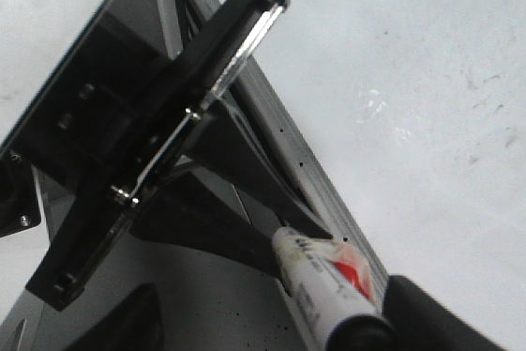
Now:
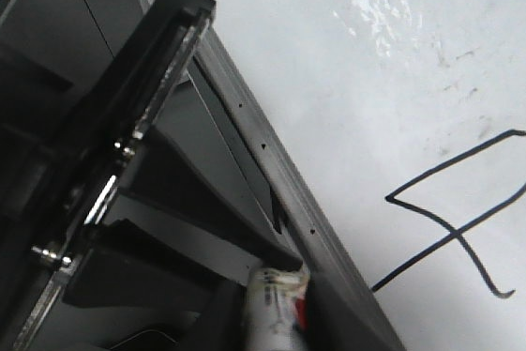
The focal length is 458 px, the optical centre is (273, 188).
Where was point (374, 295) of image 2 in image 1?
hidden
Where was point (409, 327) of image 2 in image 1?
hidden
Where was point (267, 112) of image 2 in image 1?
[306, 135]
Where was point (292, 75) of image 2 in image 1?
[332, 103]
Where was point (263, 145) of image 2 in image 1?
[301, 164]
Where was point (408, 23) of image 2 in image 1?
[440, 56]
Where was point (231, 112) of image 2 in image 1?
[272, 135]
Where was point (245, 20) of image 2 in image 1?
[291, 60]
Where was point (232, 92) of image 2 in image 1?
[274, 119]
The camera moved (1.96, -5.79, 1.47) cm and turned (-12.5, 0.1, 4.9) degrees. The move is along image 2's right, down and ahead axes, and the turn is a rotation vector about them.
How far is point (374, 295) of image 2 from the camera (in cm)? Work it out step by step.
In image 1: hidden, so can't triangulate
Depth by eye ≈ 23.9 cm
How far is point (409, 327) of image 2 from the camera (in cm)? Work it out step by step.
In image 1: hidden, so can't triangulate
Depth by eye ≈ 22.7 cm
